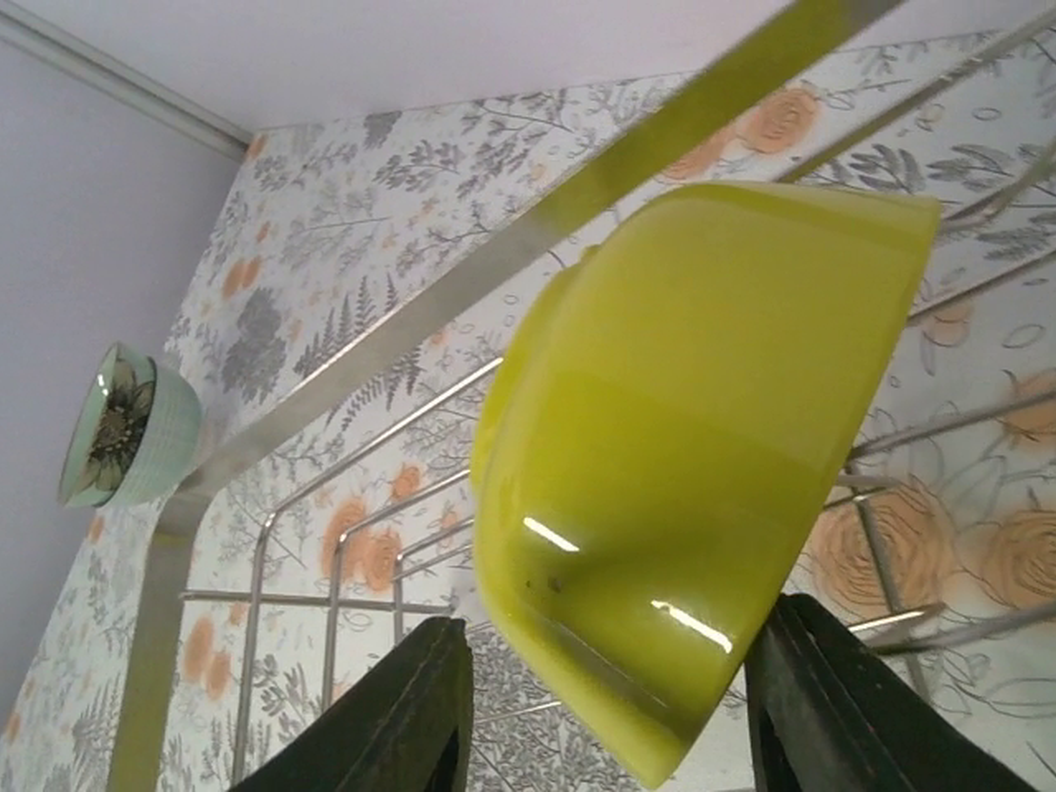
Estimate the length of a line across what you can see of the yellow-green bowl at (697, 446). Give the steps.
Physical size ≈ 7.8 cm
Edges: (542, 680), (783, 186)
Size in the image = sqrt((783 - 542)^2 + (680 - 186)^2) = 550 px
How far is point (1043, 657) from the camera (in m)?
0.161
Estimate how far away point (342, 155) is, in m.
0.540
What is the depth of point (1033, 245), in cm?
18.9
